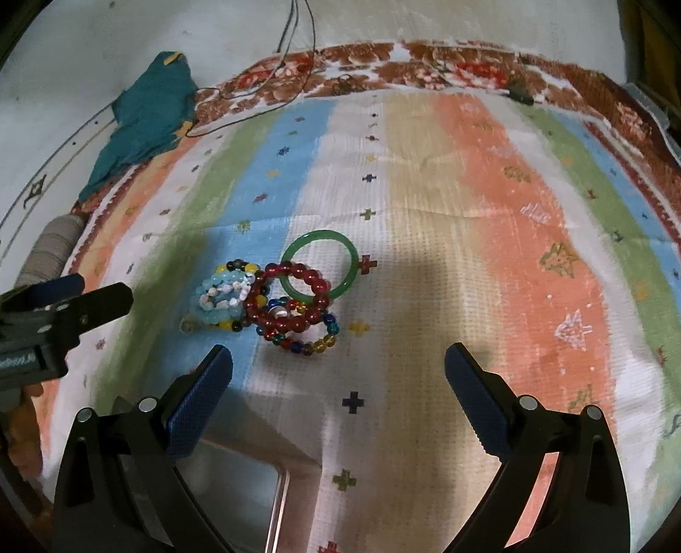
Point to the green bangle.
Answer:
(320, 269)

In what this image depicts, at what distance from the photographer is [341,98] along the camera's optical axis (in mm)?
491

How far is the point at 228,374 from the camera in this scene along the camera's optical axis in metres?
0.10

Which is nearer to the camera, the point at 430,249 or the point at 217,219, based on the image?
the point at 430,249

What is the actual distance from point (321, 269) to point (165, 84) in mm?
1010

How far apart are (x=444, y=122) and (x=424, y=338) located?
1.201 ft

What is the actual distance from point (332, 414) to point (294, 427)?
2.9cm

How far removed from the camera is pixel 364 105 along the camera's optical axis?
44.7 cm

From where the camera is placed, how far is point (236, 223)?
301mm

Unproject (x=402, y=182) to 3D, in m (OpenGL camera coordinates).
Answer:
(0.069, 0.105, -0.282)

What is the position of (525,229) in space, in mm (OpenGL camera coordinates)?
(184, 47, -218)

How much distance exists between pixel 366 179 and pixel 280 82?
0.59 metres

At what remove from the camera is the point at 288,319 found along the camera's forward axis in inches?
8.12

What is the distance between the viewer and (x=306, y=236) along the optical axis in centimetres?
26.2

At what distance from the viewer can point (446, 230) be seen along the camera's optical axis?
232 mm

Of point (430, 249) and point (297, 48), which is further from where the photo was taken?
point (297, 48)

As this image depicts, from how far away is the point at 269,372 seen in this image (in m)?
0.19

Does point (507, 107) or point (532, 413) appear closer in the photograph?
point (532, 413)
